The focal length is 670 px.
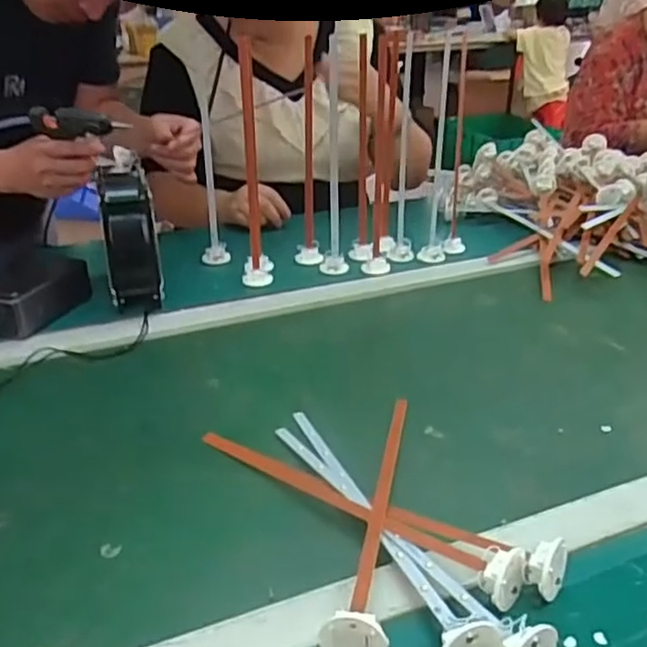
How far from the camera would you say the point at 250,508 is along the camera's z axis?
51.9 cm

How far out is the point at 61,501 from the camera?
52.8 centimetres

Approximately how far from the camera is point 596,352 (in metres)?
0.74

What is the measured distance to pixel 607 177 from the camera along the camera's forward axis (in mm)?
1110

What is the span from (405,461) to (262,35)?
0.89m

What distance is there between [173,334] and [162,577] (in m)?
0.34

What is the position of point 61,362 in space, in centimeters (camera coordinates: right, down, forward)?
(-27.2, 4.0, 69.8)

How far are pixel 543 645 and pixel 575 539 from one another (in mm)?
116

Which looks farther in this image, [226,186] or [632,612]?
[226,186]

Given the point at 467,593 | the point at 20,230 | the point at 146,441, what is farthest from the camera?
the point at 20,230

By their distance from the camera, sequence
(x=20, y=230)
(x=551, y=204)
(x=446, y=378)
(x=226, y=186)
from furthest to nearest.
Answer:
(x=20, y=230), (x=226, y=186), (x=551, y=204), (x=446, y=378)

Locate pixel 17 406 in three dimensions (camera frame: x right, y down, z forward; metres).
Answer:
(-0.291, 0.079, 0.640)

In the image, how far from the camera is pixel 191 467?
1.846ft

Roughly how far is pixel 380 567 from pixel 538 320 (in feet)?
1.45

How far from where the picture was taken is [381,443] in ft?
1.91

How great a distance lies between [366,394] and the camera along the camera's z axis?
65.3 centimetres

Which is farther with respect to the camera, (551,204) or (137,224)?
(551,204)

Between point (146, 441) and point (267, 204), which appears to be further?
point (267, 204)

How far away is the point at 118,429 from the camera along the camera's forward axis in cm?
60.8

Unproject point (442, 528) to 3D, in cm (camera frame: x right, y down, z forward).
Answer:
(8.4, 14.5, 47.6)

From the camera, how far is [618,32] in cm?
161.0

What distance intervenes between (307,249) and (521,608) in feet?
2.03

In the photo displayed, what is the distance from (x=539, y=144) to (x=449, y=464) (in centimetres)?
81.6
